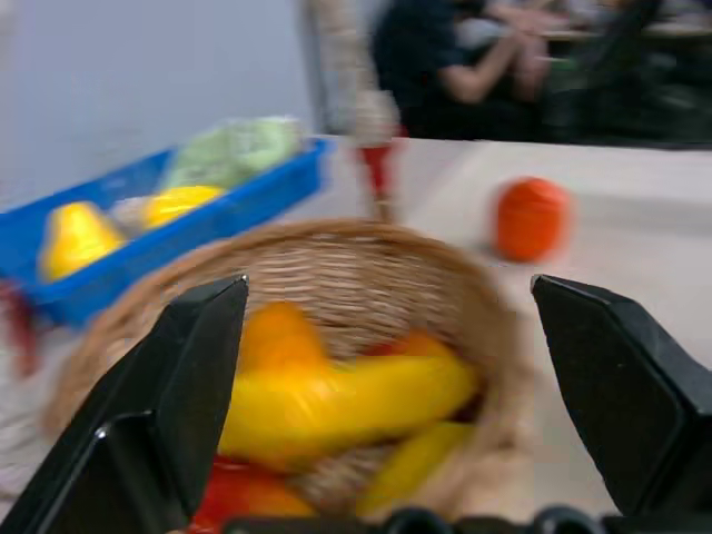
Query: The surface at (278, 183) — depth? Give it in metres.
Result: 0.501m
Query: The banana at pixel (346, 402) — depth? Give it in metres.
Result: 0.202m
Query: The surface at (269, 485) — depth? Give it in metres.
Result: 0.192m
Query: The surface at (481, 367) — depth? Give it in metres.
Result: 0.207m
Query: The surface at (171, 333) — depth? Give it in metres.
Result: 0.072m
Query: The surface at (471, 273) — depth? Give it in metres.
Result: 0.218m
